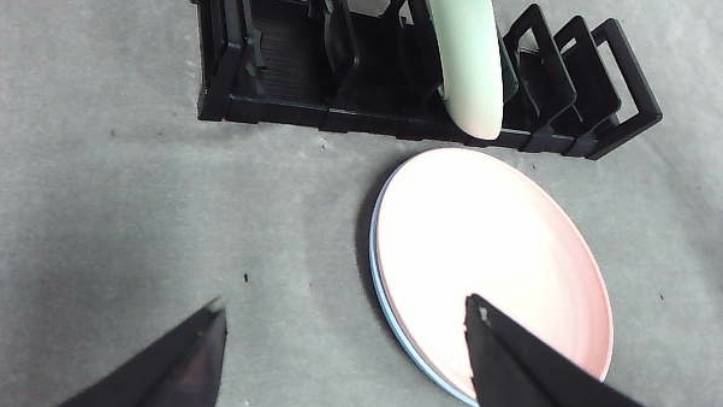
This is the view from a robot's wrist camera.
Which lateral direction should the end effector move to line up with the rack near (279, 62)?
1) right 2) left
2
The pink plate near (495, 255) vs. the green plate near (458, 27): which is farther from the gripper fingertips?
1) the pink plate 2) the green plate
1
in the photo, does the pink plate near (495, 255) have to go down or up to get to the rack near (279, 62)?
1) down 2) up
2
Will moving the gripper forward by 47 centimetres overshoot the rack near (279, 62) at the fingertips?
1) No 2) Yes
2
